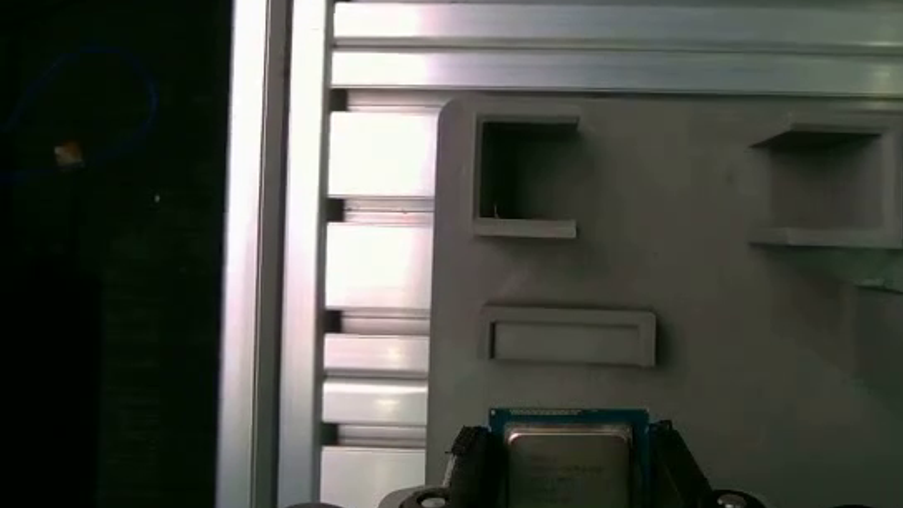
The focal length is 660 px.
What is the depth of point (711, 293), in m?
0.23
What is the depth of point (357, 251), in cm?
23.6
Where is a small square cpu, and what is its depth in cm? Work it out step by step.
Pixel: (573, 460)
Edges: (505, 488), (639, 488)
Apparent span = 639 − 505 = 134 px
Real span ≈ 2.9 cm
Distance from the camera = focal length × real span ÷ apparent span = 660 × 2.9 ÷ 134 = 14.3 cm
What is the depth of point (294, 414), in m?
0.23
